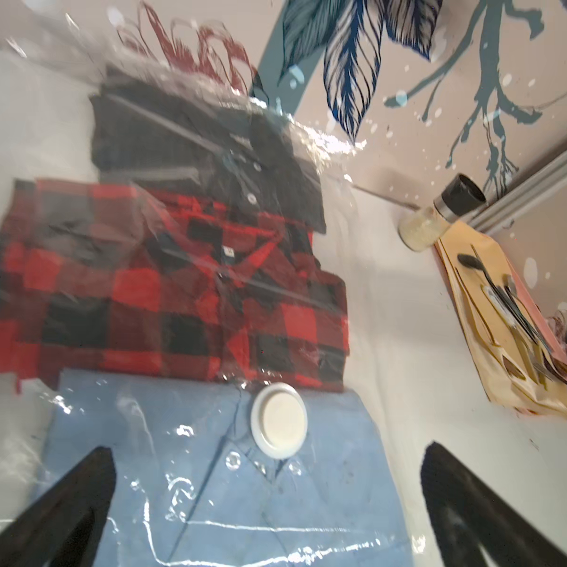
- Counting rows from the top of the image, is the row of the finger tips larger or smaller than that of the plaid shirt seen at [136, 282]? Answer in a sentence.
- The row number is larger for the finger tips.
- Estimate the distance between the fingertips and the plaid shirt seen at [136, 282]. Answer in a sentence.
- Distance is 20.0 centimetres.
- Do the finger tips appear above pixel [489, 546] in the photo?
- Yes.
